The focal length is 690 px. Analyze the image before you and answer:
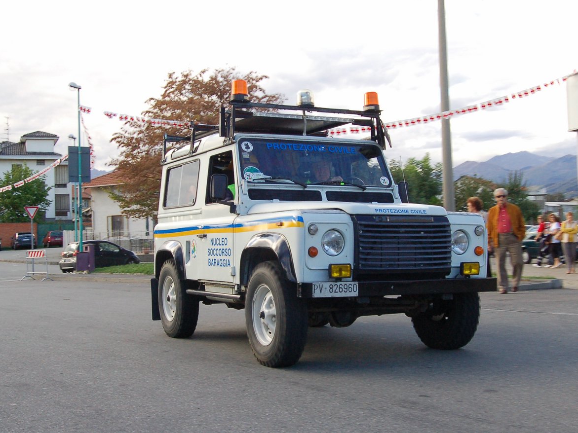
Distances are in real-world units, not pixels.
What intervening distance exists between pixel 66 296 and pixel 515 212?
33.1 feet

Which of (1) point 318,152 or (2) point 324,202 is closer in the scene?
(2) point 324,202

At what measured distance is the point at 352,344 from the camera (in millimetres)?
7911

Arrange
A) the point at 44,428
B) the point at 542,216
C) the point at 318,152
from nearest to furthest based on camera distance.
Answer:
the point at 44,428, the point at 318,152, the point at 542,216

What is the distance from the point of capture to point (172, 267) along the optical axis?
8672 millimetres

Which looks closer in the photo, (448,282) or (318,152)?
(448,282)

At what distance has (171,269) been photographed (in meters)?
8.71

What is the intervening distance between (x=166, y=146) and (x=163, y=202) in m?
0.87

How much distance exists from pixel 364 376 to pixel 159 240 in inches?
159

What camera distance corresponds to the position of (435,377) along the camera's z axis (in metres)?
5.97

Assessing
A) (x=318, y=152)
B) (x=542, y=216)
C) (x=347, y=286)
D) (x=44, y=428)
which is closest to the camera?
(x=44, y=428)

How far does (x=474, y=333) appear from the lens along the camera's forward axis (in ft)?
23.5

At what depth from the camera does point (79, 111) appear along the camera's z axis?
2987cm

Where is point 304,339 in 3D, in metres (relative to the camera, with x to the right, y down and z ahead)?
(0.14, 1.11, 6.20)

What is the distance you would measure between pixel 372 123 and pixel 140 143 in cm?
1877

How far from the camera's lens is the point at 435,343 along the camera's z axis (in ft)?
24.1

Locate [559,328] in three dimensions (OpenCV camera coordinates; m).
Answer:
(3.39, 1.41, 8.54)

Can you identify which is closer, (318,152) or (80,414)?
(80,414)

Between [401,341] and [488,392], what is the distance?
266 centimetres

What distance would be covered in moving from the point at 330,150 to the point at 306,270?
2.30 meters

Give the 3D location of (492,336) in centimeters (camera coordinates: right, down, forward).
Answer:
(243, 143, 814)

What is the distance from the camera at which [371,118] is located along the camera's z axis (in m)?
8.27

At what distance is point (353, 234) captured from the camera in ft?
20.0
